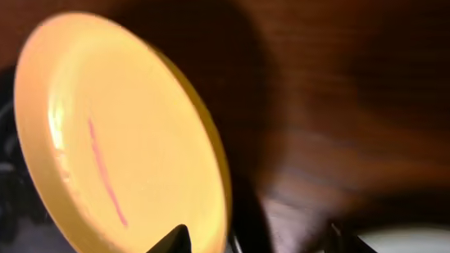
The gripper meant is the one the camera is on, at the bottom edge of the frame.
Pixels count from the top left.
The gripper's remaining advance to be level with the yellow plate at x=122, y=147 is 10.8 centimeters.
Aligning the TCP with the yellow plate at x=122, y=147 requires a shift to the left.
